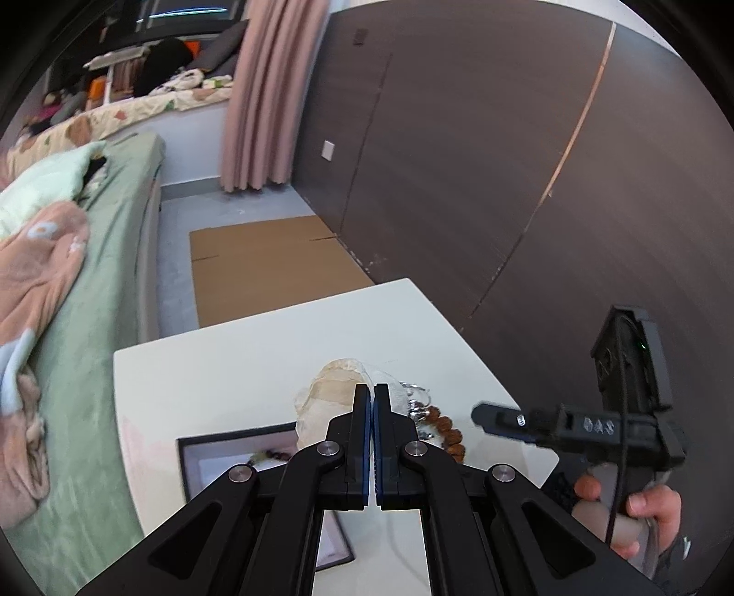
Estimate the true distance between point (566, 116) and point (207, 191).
approx. 1718mm
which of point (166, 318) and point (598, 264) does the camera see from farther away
point (166, 318)
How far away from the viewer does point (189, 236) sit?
approx. 1067mm
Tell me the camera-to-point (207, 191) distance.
approx. 1347mm
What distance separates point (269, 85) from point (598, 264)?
approx. 1508mm
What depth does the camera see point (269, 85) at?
approx. 966mm
